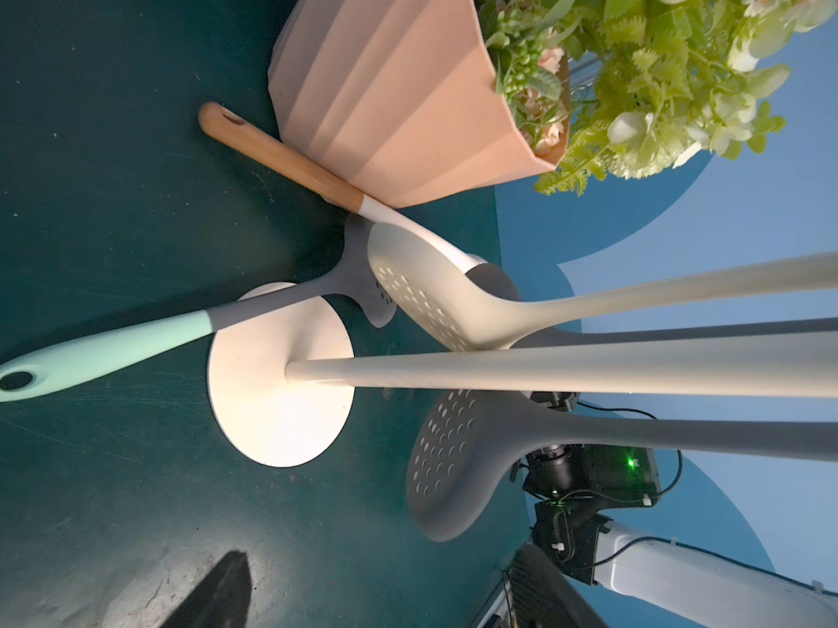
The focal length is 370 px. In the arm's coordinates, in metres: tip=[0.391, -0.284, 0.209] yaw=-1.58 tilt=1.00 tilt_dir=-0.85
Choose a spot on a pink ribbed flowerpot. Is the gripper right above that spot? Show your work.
Pink ribbed flowerpot: at (389, 106)
Where the gripper would land: (132, 466)
Offset right in the image ~ 0.084 m
Offset up in the image ~ 0.202 m
Image right, in the arm's axes = (cos(yaw), sin(yaw)) = (cos(-1.58), sin(-1.58)) = (-0.009, -1.000)
Image up, in the arm's axes = (-sin(yaw), cos(yaw)) = (1.000, -0.009)
Move = offset right * image right + offset up * image up = 0.084 * (-0.009, -1.000) + 0.202 * (1.000, -0.009) = (0.201, -0.086) m
New position = tip + move = (0.391, -0.284) + (0.201, -0.086) = (0.592, -0.370) m
Length of the move = sqrt(0.201**2 + (-0.086)**2) = 0.219 m
Lined up (within 0.02 m)? 0.219 >= 0.02, so no
